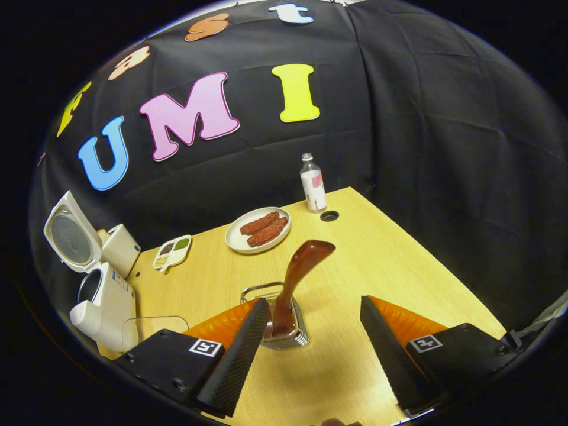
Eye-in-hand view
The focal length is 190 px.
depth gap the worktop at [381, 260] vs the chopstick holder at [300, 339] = 13.2 centimetres
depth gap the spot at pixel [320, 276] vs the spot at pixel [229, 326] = 24.4 centimetres
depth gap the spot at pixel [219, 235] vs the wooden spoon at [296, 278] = 42.2 centimetres
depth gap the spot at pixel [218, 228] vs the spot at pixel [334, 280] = 31.6 centimetres
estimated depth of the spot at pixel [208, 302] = 34.9 centimetres
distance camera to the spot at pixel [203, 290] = 38.3 centimetres
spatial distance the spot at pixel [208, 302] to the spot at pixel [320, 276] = 25.3 centimetres
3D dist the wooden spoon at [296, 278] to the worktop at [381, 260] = 23.5 centimetres
